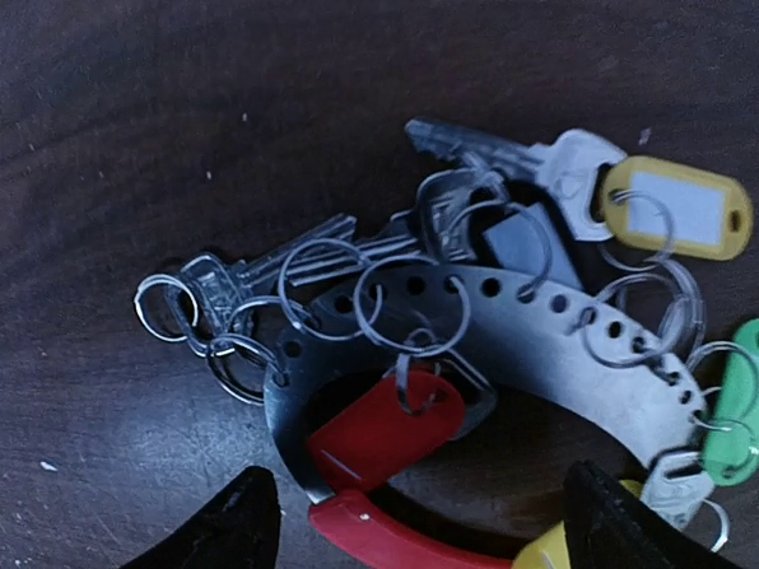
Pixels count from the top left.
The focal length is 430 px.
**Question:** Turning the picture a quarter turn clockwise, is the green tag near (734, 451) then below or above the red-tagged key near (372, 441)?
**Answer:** below

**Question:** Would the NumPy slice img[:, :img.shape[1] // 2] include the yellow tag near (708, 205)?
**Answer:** no

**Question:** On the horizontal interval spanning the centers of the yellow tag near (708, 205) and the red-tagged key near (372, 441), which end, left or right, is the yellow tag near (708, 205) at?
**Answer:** right

